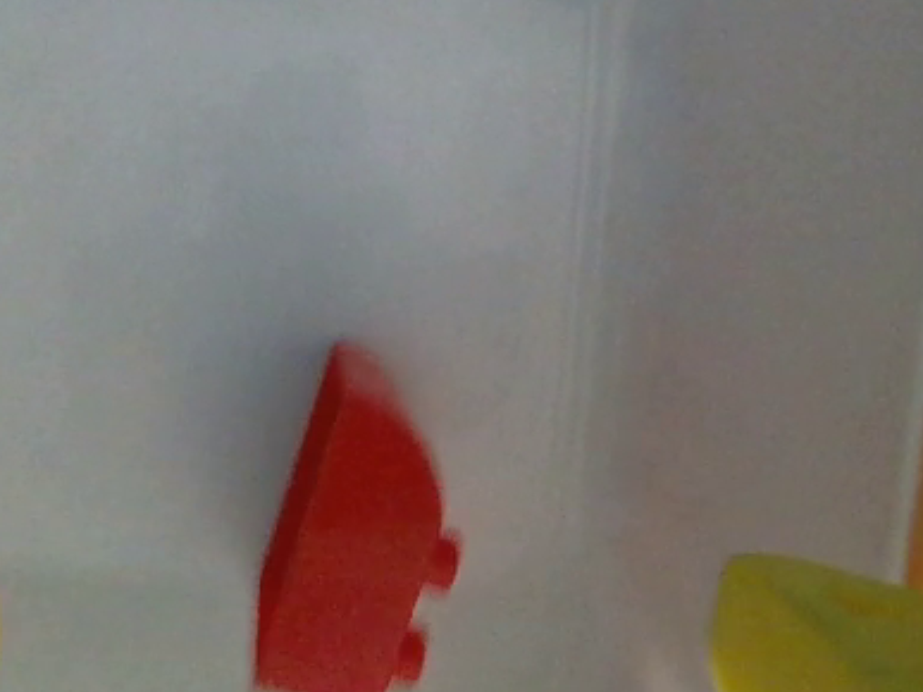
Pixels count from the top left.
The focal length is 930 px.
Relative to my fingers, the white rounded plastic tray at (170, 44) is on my left.
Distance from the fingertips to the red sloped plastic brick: 0.039 m.
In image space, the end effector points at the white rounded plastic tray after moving up.
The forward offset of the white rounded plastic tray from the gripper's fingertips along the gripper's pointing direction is 0.082 m.
